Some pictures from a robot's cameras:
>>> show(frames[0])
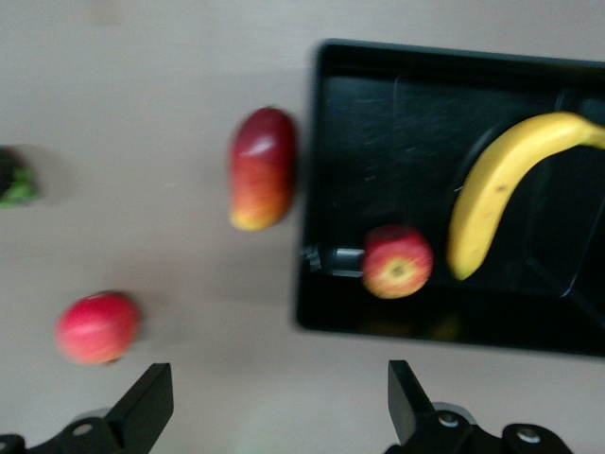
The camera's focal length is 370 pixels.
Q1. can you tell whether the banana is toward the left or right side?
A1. right

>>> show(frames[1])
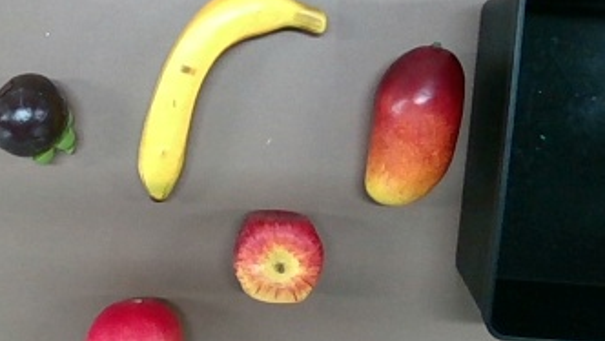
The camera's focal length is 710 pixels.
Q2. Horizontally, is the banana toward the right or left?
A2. left

